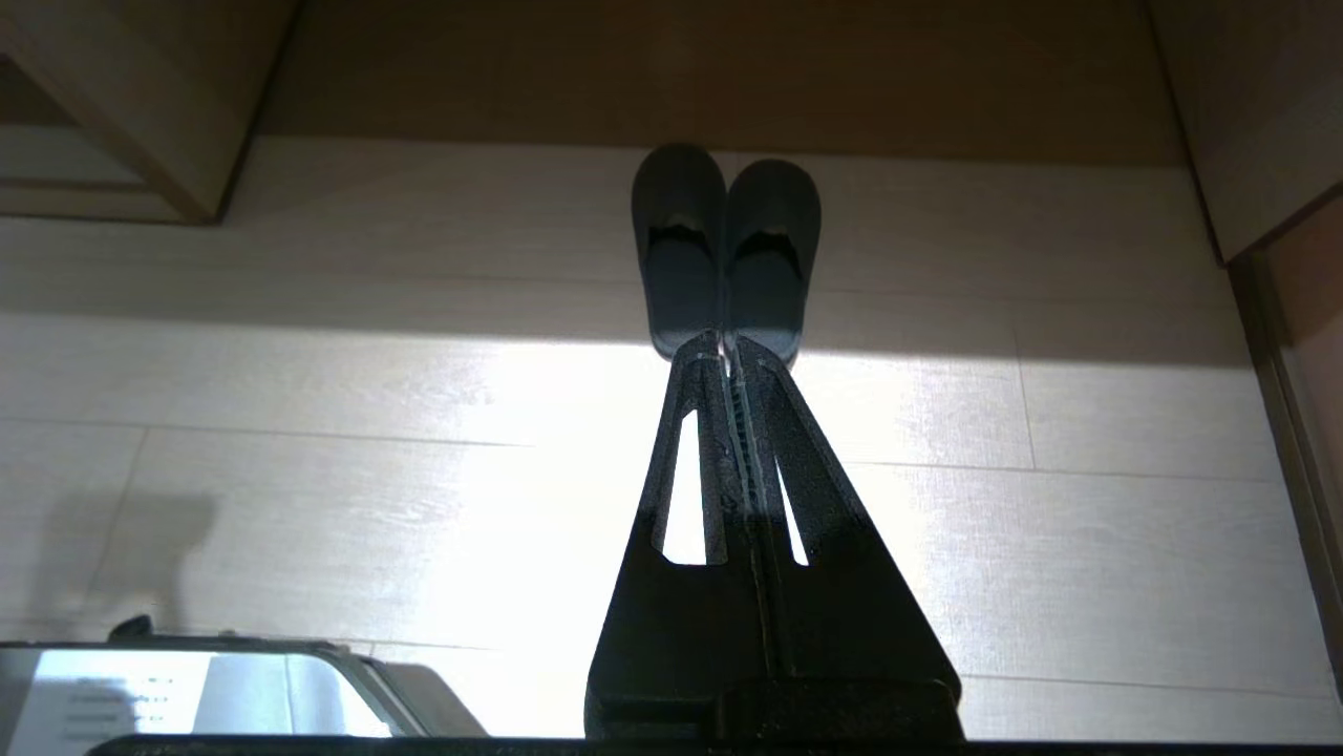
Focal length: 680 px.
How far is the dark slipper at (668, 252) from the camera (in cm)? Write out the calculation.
Physical size ≈ 9.0 cm
Opposite edges: (638, 252), (718, 252)
Size in the image = 718 - 638 = 80 px
Depth = focal length * physical size / size in the image = 680 * 9.0 / 80 = 76.5 cm
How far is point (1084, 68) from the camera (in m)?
0.871
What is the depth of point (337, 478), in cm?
68.6
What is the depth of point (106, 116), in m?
0.638
